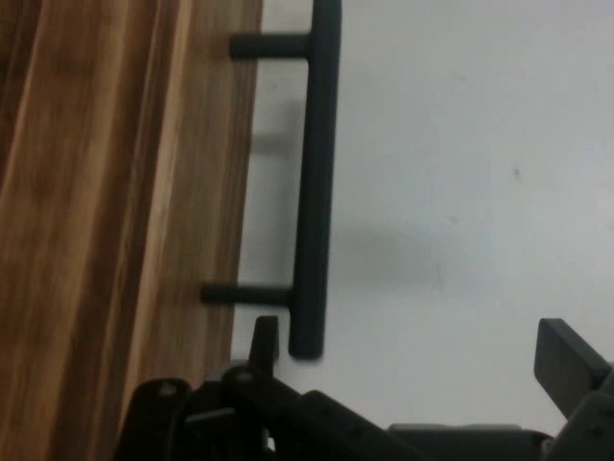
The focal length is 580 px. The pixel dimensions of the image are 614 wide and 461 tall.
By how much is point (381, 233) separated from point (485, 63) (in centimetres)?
12.3

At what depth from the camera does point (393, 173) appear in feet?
1.128

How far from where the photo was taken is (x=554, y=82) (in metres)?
0.343

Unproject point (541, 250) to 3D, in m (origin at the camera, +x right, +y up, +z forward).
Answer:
(0.127, -0.011, 0.318)

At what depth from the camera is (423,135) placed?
0.347 m

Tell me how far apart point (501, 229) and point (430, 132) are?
2.81 inches

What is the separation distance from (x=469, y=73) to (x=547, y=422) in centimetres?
20.2

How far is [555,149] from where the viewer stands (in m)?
0.332

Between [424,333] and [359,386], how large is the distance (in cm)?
4.5

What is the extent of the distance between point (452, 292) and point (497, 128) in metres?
0.102

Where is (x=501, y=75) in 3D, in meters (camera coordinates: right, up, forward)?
(0.116, 0.093, 0.350)

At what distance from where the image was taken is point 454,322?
315 millimetres

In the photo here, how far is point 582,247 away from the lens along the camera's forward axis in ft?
1.030

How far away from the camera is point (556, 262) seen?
31.4 cm

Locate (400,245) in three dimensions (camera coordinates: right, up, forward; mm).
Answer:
(53, -9, 331)

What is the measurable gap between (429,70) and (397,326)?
0.158 meters

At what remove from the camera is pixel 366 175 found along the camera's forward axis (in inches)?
13.63

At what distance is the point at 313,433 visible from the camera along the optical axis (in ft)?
0.335
